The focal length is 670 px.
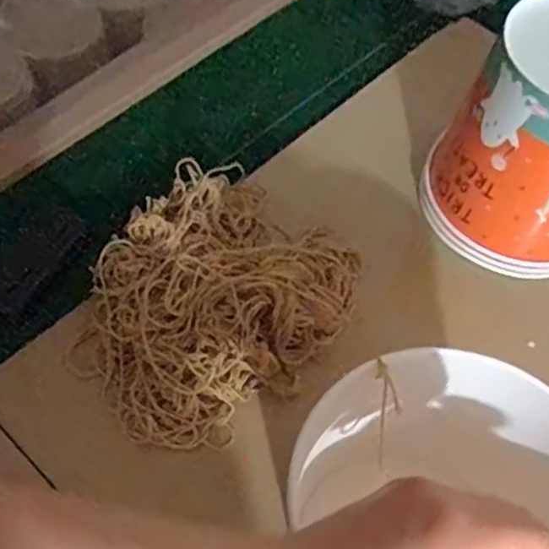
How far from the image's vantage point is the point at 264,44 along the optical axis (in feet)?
2.247

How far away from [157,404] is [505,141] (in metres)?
0.301

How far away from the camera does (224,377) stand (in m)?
0.452

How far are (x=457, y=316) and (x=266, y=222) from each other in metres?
0.413

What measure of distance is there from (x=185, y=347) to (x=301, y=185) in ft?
0.636

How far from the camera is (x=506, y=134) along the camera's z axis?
47.4 cm

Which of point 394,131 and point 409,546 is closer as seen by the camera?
point 409,546

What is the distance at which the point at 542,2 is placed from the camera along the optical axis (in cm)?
48.9

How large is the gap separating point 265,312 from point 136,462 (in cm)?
13.5

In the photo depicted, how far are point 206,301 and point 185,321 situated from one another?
0.065 ft

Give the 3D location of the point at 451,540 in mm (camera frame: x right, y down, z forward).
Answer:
(63, 94, 231)

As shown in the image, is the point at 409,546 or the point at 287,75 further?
the point at 287,75

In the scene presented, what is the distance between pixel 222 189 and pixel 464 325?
0.461 metres

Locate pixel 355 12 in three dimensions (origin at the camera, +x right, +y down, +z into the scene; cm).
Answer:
(8.0, -26.1, 71.1)

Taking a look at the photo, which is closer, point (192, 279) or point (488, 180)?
point (192, 279)

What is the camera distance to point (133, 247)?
0.491m

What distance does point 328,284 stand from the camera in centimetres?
51.6

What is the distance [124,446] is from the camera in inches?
17.63

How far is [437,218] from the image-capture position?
55.5 cm

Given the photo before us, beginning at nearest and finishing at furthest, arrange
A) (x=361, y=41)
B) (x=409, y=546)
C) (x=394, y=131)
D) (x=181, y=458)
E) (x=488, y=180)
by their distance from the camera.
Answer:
(x=409, y=546), (x=181, y=458), (x=488, y=180), (x=394, y=131), (x=361, y=41)

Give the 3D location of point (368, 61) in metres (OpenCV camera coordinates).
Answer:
(0.092, -0.208, 0.693)

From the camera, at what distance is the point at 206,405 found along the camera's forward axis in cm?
46.4

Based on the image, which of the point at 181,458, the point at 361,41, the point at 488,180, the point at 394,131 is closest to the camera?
the point at 181,458
